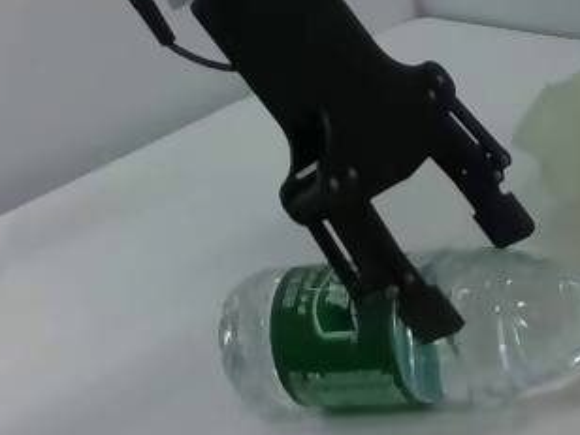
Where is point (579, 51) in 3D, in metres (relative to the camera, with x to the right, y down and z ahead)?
(0.197, -0.113, 0.769)

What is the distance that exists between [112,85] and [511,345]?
56.5 cm

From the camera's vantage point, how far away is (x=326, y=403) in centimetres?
46.0

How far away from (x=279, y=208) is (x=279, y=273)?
0.731 feet

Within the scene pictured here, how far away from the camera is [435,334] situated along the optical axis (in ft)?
1.355

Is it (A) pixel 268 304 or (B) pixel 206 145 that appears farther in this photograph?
(B) pixel 206 145

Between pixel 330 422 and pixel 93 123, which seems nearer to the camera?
pixel 330 422

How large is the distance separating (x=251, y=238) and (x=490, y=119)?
17.2 centimetres

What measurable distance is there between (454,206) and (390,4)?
400 mm

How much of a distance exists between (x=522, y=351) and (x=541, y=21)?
1.501 ft

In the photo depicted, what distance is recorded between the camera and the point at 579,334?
0.424m

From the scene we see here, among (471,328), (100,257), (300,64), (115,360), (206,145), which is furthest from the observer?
(206,145)

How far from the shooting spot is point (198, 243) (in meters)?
0.700

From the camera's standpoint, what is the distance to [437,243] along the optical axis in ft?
1.934

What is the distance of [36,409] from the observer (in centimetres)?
58.2

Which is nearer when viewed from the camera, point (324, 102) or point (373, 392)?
point (324, 102)

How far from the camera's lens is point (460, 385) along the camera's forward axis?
1.440 ft

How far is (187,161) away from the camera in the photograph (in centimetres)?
84.9

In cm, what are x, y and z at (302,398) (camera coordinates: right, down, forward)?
(0.5, 7.3, 45.9)

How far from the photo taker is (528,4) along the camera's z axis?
0.836 metres

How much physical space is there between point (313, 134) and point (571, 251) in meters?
0.196

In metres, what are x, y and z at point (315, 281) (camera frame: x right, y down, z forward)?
(0.010, 0.026, 0.457)

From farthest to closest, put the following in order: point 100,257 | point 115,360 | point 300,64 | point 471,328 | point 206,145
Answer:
point 206,145
point 100,257
point 115,360
point 471,328
point 300,64
